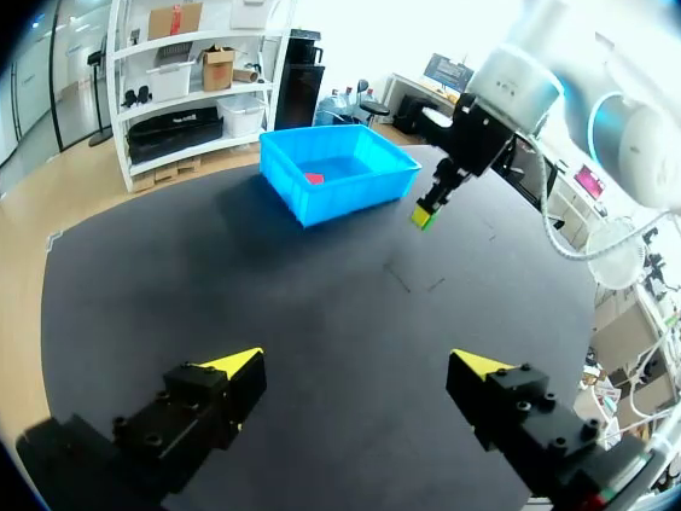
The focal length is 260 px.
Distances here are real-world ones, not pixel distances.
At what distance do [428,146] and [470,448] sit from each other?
0.739 m

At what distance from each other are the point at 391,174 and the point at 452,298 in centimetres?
20.4

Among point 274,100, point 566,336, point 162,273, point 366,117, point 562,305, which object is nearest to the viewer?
point 162,273

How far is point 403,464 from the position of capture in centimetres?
17.4

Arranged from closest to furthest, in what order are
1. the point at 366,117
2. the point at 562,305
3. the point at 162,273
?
the point at 162,273 < the point at 562,305 < the point at 366,117

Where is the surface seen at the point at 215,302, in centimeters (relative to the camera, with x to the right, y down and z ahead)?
(-13.5, 5.0, 24.8)

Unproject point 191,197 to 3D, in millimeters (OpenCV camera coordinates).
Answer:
(-233, -90, 340)

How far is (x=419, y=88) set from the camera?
2.078 metres

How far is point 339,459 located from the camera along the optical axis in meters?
0.172

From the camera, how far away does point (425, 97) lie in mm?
2439

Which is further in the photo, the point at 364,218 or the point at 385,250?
the point at 364,218

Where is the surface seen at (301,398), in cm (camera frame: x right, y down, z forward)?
(-3.8, 13.0, 20.6)

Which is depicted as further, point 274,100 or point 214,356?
point 274,100

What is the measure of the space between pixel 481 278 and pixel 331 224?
9.82 inches

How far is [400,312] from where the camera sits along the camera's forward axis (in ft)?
0.954

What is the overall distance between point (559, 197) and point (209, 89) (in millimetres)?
3063

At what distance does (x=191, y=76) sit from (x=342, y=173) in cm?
155.9

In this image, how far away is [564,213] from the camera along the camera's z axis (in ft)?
5.899

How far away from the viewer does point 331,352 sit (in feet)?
0.796

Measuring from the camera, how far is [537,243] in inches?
19.68

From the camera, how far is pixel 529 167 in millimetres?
1432

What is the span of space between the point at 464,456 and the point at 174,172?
1919mm
